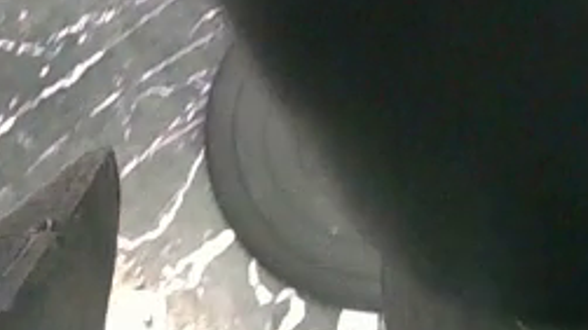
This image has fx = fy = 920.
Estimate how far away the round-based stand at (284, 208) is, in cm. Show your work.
True size ≈ 8.1 cm
Edges: (211, 93), (346, 307)
Size in the image = √((346 - 211)² + (307 - 93)²) = 253 px
Depth = focal length × true size / size in the image = 920 × 8.1 / 253 = 29.5 cm
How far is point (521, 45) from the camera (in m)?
0.052
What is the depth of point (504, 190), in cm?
6.4
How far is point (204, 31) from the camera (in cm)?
31.3
